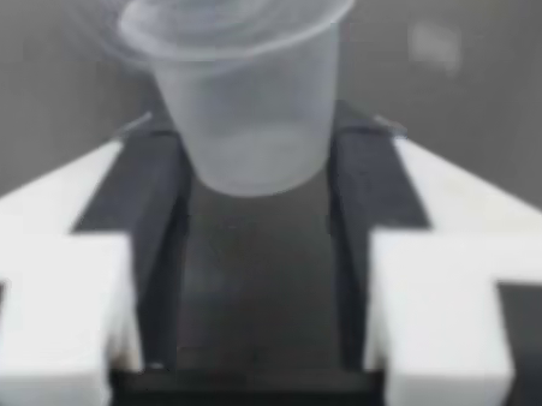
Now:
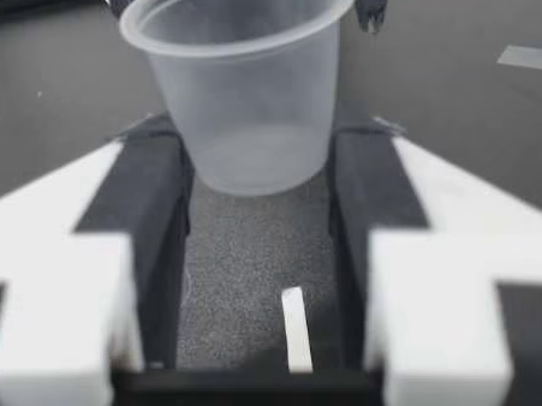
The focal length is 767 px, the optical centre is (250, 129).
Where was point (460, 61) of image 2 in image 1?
[374, 44]
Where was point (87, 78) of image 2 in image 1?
out of view
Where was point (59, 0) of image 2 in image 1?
out of view
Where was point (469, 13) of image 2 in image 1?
out of view
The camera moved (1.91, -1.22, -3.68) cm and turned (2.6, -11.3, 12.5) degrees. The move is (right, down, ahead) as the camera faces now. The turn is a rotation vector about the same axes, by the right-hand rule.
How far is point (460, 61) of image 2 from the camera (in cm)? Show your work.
In image 1: (374, 44)
Lens distortion: small
Without the rotation = (374, 44) rotated by (-2.6, 11.3, -12.5) degrees = (515, 33)
Shift in x = 515 - 460 = 55 px
Pixels from centre = 515 - 250 = 265 px
Depth = (focal length × move right - pixels from centre × move ahead) / shift = (767 × 1.91 - 265 × (-3.68)) / 55 = (1464.97 - (-975.2)) / 55 = 2440.17 / 55 = 44.4 cm
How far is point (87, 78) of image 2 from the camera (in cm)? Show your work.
In image 1: out of view, so can't triangulate
Depth ≈ 51.7 cm
